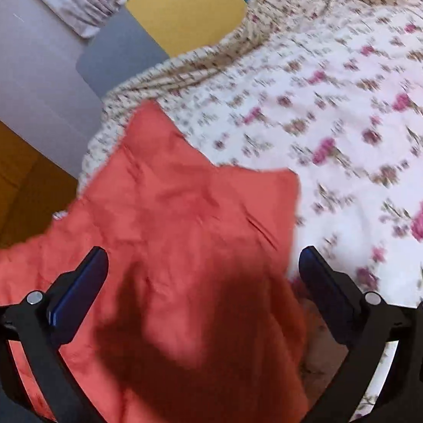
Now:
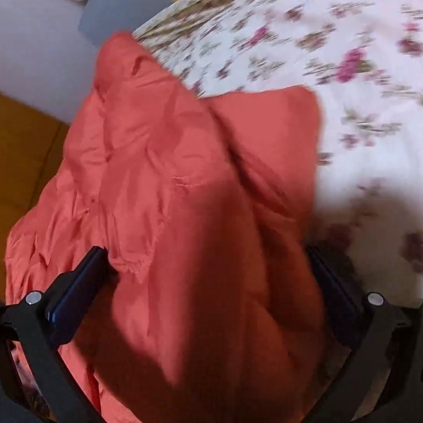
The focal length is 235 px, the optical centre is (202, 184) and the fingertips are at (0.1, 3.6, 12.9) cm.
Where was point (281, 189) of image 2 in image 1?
[272, 241]
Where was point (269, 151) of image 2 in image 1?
[267, 216]
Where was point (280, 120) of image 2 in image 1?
[274, 193]
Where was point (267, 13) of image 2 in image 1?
[262, 94]
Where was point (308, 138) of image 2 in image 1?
[291, 208]
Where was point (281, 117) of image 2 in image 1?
[275, 191]
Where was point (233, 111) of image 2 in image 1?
[238, 183]
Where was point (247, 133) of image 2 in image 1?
[249, 201]
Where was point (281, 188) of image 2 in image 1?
[272, 240]
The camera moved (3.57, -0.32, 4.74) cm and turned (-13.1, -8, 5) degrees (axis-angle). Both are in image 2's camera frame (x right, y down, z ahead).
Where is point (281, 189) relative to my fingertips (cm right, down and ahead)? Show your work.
In image 1: (272, 241)
Lens distortion: too large to triangulate
Estimated depth: about 11.5 cm
Right of the camera = (x - centre x) * depth / focal length = (281 - 202) * 11.5 / 235 = 3.9 cm
Down from the camera = (y - centre y) * depth / focal length = (189 - 184) * 11.5 / 235 = 0.2 cm
Offset = (right, down, depth) - fingertips = (3.9, 0.2, 11.5) - (0.1, 3.6, 12.9) = (3.8, -3.4, -1.4) cm
Between the fingers? no
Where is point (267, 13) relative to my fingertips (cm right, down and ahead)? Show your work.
In image 1: (262, 94)
Lens distortion: too large to triangulate
Estimated depth: about 20.9 cm
Right of the camera: about 7.5 cm
Down from the camera: about -19.6 cm
Offset = (right, down, depth) - fingertips = (7.5, -19.6, 20.9) - (0.1, 3.6, 12.9) = (7.4, -23.2, 8.0) cm
Between the fingers? no
